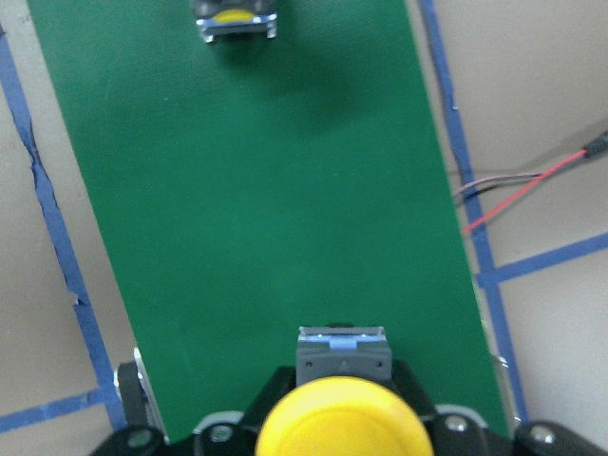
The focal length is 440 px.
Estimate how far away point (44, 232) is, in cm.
25.1
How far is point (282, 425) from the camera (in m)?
0.112
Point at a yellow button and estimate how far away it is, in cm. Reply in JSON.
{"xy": [334, 415], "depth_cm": 10.4}
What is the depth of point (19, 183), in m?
0.248
